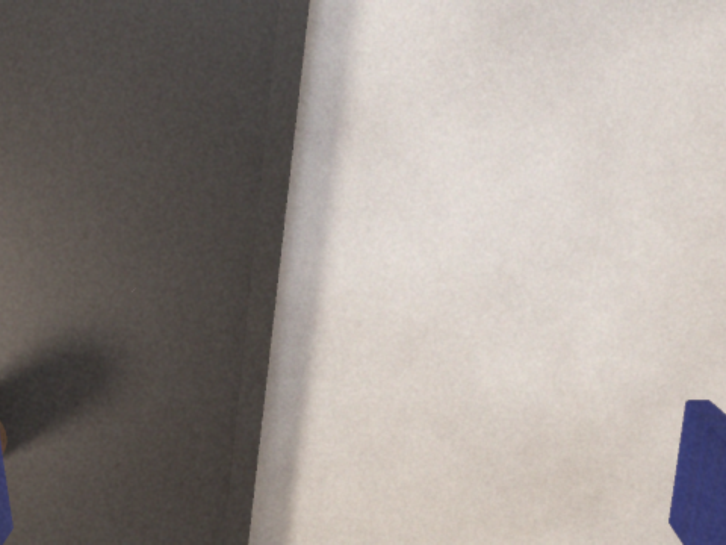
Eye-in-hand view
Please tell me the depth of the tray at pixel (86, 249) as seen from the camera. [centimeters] 24.3 cm
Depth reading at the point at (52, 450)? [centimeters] 26.3 cm
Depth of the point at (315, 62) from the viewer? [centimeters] 23.3 cm
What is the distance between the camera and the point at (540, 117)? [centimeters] 24.2 cm
